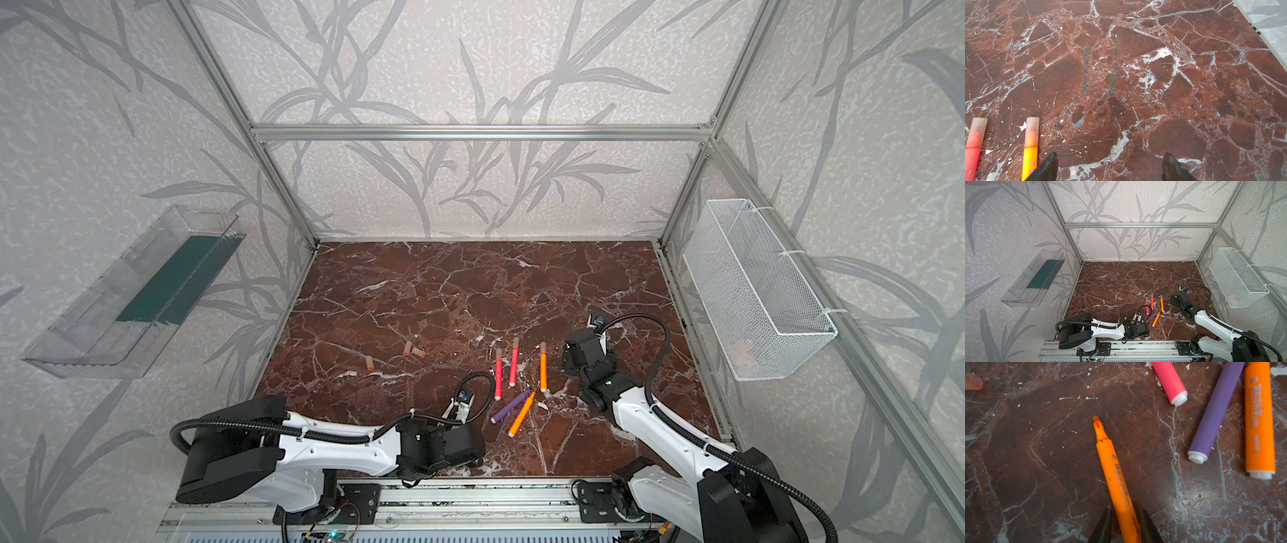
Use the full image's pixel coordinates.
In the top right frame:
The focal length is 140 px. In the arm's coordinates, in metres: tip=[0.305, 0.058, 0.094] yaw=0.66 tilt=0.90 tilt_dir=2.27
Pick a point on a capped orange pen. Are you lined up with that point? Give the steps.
Capped orange pen: at (1031, 147)
Going straight down, the gripper lands at: (1110, 154)
Error right in the picture ≈ -0.097 m
Error up in the picture ≈ 0.007 m
Picture right, in the arm's axes = (cos(yaw), sin(yaw)) = (cos(0.66), sin(0.66)) = (0.790, 0.613)
Picture up, in the arm's axes = (-sin(yaw), cos(yaw)) = (-0.613, 0.790)
Move = error right × picture right + error up × picture up = -0.097 × (0.790, 0.613) + 0.007 × (-0.613, 0.790) = (-0.081, -0.054) m
New position = tip + move = (0.305, 0.058) + (-0.081, -0.054) = (0.224, 0.004) m
Distance to move = √((-0.081)² + (-0.054)²) = 0.097 m
Lined up (within 0.02 m)? 0.097 ≥ 0.02, so no
